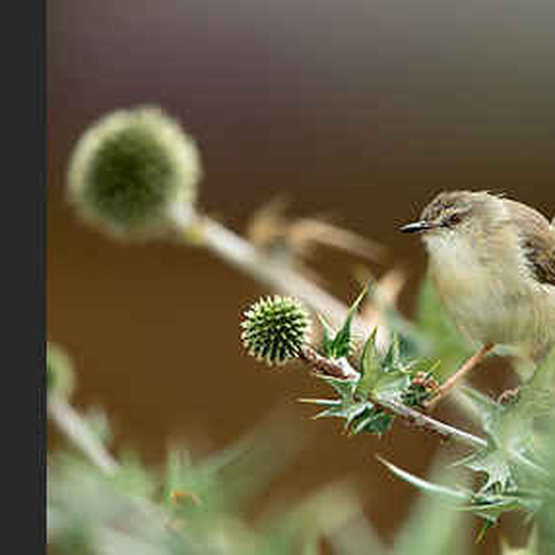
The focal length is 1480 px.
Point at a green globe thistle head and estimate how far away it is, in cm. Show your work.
Location: (132, 173)
Edge pixels: (82, 218), (183, 130)
Span in the image = √((183 - 82)² + (218 - 130)²) = 134 px
Actual span ≈ 4.4 cm
Depth = focal length · actual span / span in the image = 1480 · 4.4 / 134 = 48.6 cm
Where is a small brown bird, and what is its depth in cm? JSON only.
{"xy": [515, 262], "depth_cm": 42.1}
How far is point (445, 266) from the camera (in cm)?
43.0
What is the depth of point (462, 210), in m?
0.432
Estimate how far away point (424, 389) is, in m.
0.337
